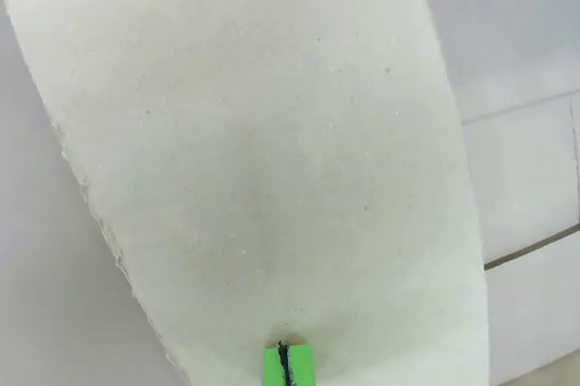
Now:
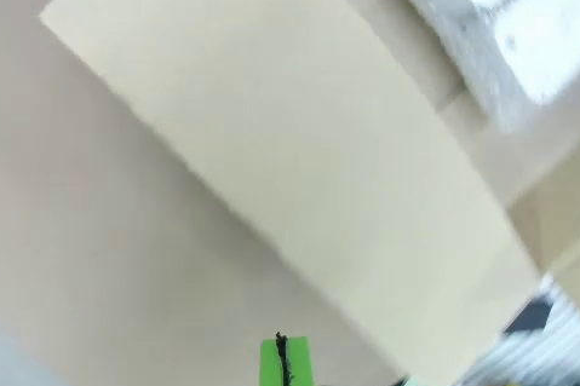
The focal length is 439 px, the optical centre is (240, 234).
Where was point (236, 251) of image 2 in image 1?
[148, 337]
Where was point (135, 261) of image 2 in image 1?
[23, 296]
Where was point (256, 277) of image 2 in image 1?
[159, 371]
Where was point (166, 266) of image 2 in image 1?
[58, 317]
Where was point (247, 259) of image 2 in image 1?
[157, 350]
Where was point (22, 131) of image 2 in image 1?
out of view
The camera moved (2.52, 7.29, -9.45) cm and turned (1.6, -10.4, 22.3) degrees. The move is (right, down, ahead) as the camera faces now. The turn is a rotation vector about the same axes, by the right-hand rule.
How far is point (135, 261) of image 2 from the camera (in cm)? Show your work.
Match in image 1: (23, 296)
Lens distortion: too large to triangulate
Estimated depth: about 40.0 cm
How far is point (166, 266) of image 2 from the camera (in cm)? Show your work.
Match in image 1: (58, 317)
Lens distortion: too large to triangulate
Estimated depth: about 40.0 cm
